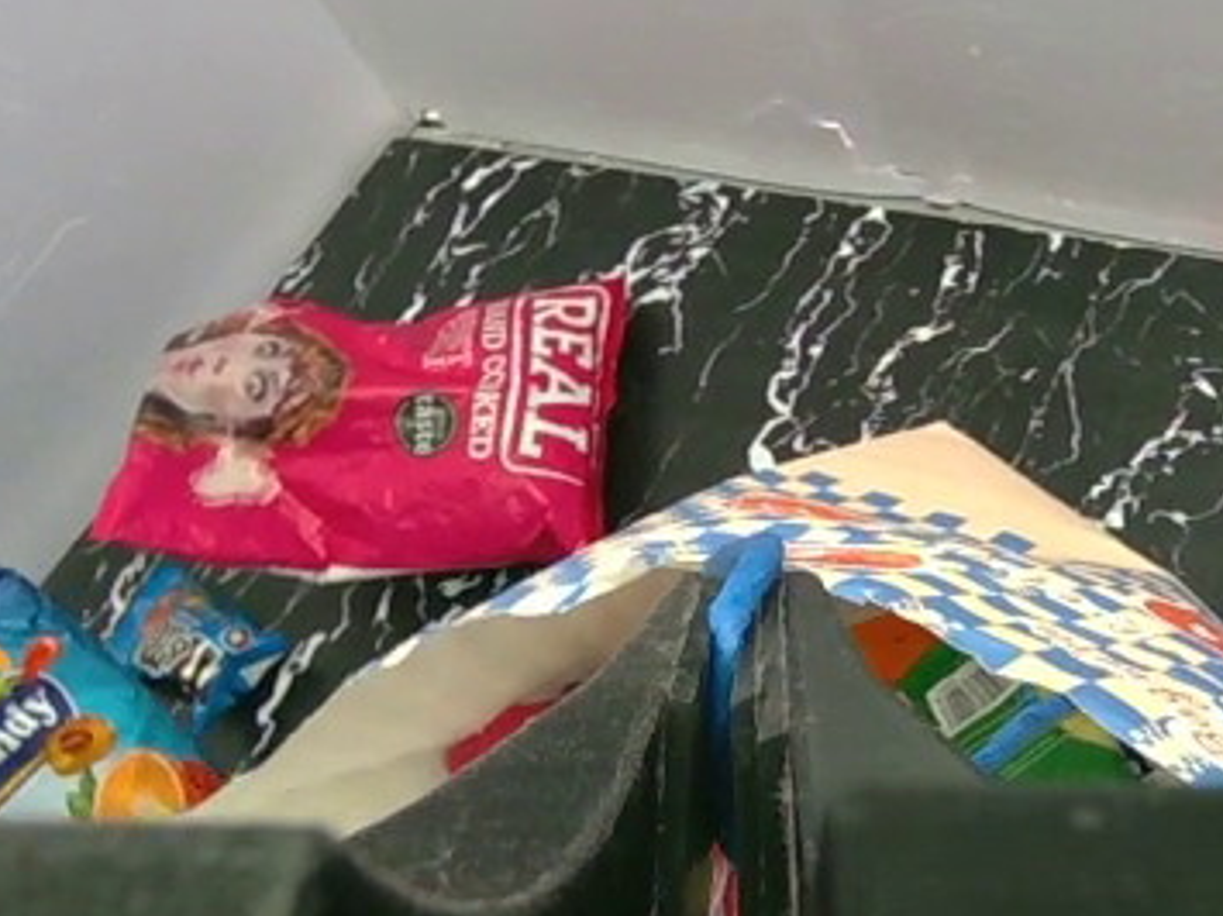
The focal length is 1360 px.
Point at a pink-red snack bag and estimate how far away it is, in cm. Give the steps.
Position in the image: (308, 439)
Edge pixels: (130, 453), (604, 418)
Span in the image = √((604 - 130)² + (453 - 418)²) = 475 px
Physical span ≈ 22.0 cm
Distance = focal length · physical span / span in the image = 1360 · 22.0 / 475 = 63.0 cm
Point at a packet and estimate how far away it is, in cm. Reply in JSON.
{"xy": [201, 656], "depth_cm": 64.8}
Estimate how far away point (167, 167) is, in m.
0.81
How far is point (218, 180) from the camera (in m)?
0.84
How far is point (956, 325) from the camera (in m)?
0.68
